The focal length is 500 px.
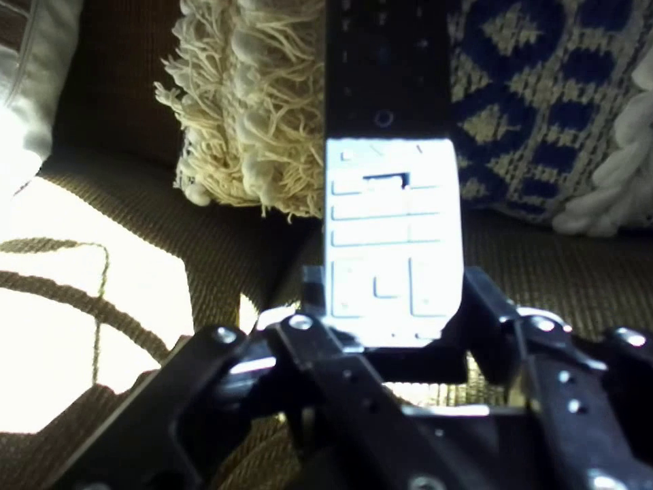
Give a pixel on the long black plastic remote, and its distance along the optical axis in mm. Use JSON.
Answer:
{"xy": [391, 164], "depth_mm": 162}

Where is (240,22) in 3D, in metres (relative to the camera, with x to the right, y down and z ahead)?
(-0.041, -0.107, 0.237)

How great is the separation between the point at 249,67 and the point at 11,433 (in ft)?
0.604

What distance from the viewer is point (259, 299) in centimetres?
30.1

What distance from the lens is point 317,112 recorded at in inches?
9.62

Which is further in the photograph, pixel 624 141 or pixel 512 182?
pixel 512 182

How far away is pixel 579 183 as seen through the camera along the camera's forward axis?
24.3 cm

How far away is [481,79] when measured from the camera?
8.97 inches

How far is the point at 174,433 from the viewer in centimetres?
8.7

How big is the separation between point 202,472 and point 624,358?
0.096 meters

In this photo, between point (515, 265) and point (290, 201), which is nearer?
point (515, 265)

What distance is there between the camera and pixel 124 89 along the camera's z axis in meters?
0.351

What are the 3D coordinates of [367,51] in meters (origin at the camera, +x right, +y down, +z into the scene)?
(0.014, -0.066, 0.171)

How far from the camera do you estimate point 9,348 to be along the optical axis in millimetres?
197

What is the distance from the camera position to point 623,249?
0.809 feet

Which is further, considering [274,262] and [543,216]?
[274,262]

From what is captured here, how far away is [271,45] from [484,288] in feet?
0.503

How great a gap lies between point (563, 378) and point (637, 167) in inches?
6.69
